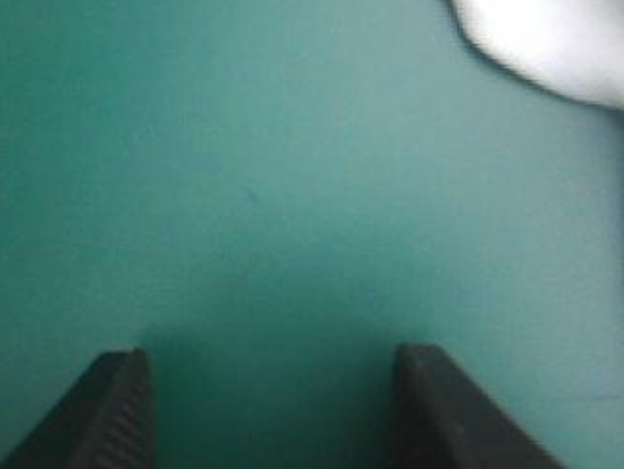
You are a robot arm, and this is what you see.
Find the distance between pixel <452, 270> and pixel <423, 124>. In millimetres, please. 20 millimetres
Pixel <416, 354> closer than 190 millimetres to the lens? Yes
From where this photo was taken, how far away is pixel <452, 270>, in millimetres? 125 millimetres
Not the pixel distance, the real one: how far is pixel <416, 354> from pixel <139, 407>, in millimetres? 34 millimetres
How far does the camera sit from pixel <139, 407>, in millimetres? 113 millimetres
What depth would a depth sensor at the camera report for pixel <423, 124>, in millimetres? 126 millimetres
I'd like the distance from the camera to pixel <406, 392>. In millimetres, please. 112 millimetres
